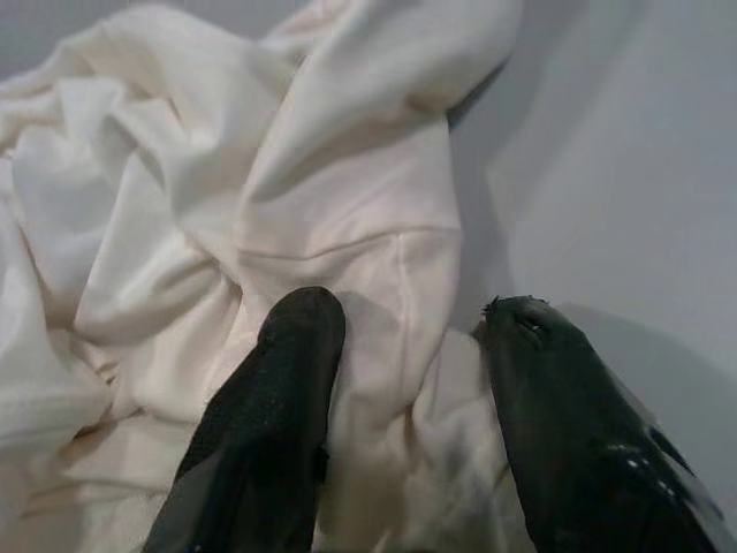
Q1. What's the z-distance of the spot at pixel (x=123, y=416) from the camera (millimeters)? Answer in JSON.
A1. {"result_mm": 118}

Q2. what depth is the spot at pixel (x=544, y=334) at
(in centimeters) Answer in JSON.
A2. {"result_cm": 8.0}

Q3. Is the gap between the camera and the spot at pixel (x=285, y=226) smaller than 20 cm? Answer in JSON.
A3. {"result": true}

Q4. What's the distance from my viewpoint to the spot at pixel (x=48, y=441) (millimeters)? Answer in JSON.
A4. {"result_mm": 106}

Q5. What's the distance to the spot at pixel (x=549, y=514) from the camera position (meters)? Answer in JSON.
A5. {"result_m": 0.071}

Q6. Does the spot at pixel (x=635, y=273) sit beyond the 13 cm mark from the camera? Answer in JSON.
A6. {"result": false}

